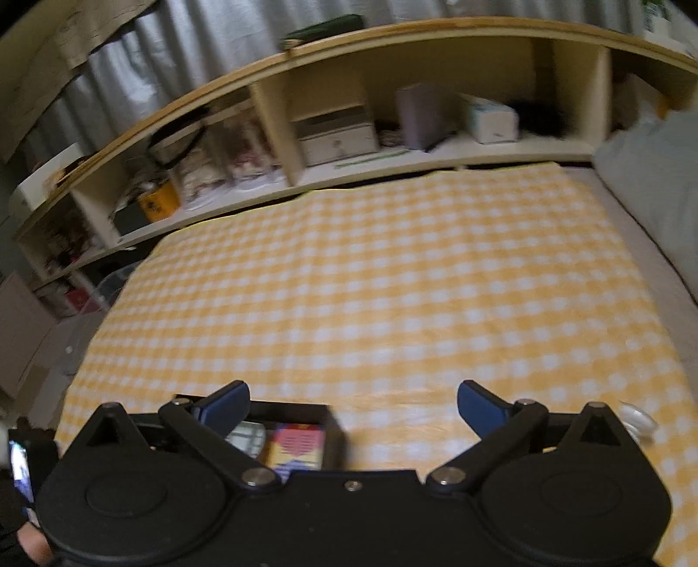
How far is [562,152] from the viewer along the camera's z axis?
521 mm

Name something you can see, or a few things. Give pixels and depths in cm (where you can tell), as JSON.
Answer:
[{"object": "box", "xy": [301, 436], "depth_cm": 30.4}, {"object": "grey cushion", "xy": [650, 182]}]

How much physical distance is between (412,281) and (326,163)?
0.415 meters

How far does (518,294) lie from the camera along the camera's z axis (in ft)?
1.218

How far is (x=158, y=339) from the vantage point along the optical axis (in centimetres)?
48.0

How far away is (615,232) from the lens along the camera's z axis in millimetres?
384

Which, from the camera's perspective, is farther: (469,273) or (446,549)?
(469,273)

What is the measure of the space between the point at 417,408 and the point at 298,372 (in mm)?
153

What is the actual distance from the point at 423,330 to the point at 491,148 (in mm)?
453

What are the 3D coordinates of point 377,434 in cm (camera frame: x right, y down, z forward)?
(2.0, 13.7, 31.5)

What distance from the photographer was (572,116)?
554 mm

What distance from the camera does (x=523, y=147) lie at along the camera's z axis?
0.559m

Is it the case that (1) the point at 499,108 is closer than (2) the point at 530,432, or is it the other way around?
(2) the point at 530,432

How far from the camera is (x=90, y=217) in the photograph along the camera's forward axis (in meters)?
0.729

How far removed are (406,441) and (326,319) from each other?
0.197 metres

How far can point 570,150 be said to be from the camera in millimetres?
520

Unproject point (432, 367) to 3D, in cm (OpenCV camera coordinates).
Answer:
(8.3, 7.2, 34.8)

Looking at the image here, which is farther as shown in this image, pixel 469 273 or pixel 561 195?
pixel 561 195
